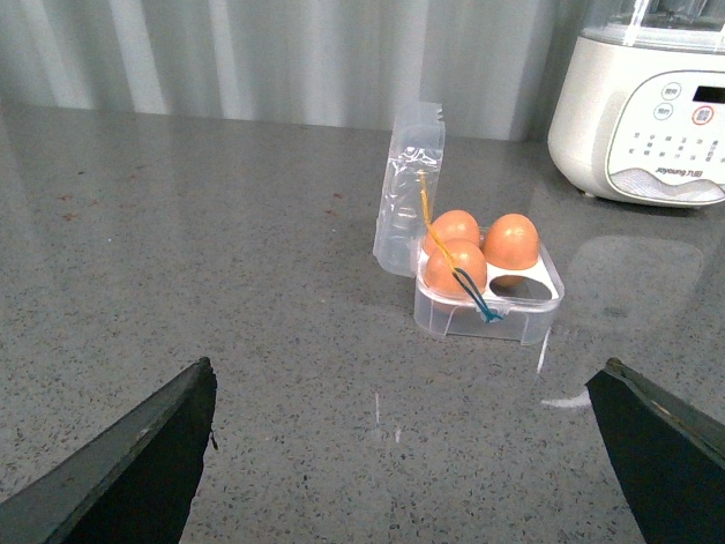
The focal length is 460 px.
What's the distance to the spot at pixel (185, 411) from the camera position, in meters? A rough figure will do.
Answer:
0.08 m.
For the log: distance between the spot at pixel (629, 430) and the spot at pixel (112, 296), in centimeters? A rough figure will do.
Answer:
34 cm.
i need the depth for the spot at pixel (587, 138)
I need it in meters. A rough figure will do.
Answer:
0.51 m.
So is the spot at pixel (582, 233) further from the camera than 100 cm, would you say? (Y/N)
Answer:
N.
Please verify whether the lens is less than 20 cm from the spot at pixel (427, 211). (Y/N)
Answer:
N.
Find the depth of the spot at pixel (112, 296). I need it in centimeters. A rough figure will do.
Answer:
34 cm.
